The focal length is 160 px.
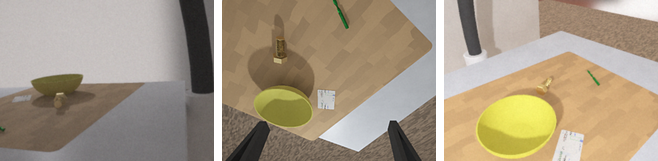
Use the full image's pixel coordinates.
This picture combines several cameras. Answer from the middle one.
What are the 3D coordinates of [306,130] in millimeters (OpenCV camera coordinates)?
(-84, 195, 639)

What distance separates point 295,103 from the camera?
0.54 m

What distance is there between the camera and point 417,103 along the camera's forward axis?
484mm

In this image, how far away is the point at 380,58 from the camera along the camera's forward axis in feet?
1.30

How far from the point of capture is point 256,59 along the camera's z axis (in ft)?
1.46

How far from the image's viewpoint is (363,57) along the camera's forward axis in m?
0.40

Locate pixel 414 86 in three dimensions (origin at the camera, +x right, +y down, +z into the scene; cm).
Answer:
(25.8, 1.7, 44.1)

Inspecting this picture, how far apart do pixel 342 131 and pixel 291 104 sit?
227 millimetres

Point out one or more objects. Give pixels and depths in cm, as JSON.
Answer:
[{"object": "bolt", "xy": [280, 51], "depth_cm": 39.3}, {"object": "bowl", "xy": [284, 106], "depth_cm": 55.0}, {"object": "card", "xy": [325, 99], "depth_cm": 51.4}]

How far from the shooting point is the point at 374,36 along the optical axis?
0.36 meters

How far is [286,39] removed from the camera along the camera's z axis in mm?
395

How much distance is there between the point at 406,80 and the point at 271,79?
399 millimetres

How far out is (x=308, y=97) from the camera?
519 millimetres

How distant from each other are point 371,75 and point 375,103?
0.385 ft
